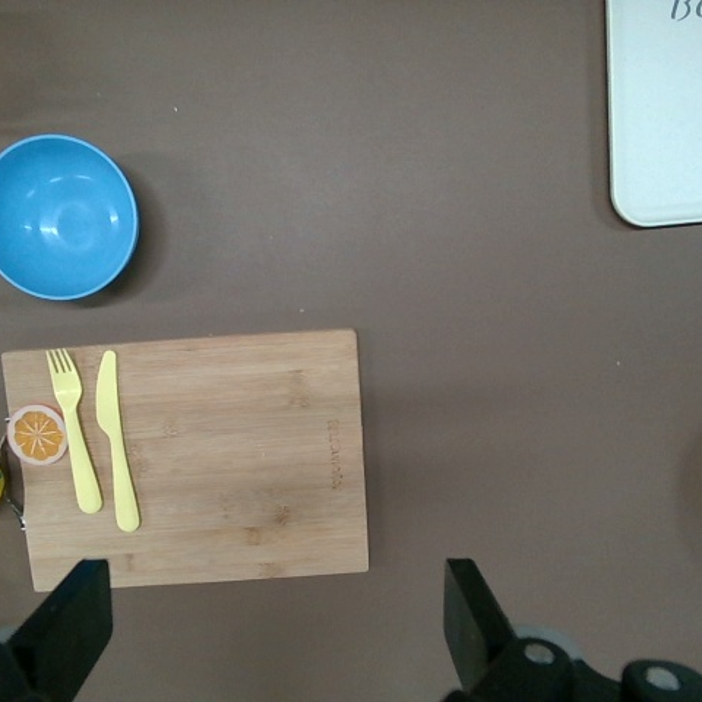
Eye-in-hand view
From the image, the width of the cutting board at (225, 455) is estimated at 32.3 centimetres.
In this image, the depth of the cutting board at (225, 455) is roughly 53.6 centimetres.
